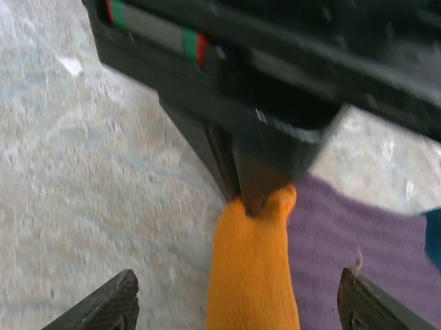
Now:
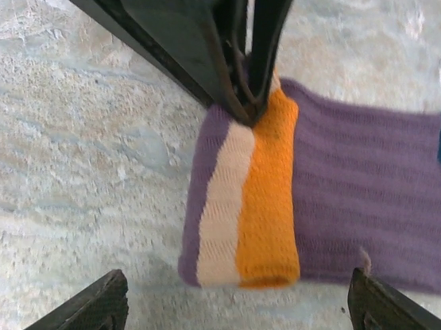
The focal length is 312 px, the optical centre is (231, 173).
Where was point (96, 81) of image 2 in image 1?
[150, 178]
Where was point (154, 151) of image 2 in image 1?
[200, 252]
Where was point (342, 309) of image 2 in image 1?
out of view
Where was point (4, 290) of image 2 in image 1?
out of view
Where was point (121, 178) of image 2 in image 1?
[172, 279]
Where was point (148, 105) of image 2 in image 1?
[195, 206]
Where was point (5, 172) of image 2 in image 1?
[64, 269]
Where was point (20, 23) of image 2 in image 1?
[84, 114]
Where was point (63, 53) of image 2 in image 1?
[122, 147]
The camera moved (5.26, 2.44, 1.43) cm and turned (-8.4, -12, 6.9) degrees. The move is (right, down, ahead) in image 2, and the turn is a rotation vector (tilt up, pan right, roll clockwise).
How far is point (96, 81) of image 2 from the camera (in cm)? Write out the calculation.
Same point in image 1: (150, 178)
Lens distortion: small
Without the rotation = (150, 178) rotated by (8.4, 12, -6.9) degrees = (215, 138)
Disparity in x = 215 - 96 = 119 px
Pixels from centre = 215 - 231 = -16 px
Depth = (focal length × move right - pixels from centre × move ahead) / disparity = (312 × 5.26 - (-16) × 1.43) / 119 = (1641.12 - (-22.88)) / 119 = 1664 / 119 = 14.0 cm
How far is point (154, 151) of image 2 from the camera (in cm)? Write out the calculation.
Same point in image 1: (200, 252)
Lens distortion: small
Without the rotation = (200, 252) rotated by (8.4, 12, -6.9) degrees = (272, 204)
Disparity in x = 272 - 154 = 118 px
Pixels from centre = 272 - 231 = 41 px
Depth = (focal length × move right - pixels from centre × move ahead) / disparity = (312 × 5.26 - 41 × 1.43) / 118 = (1641.12 - 58.63) / 118 = 1582.49 / 118 = 13.4 cm
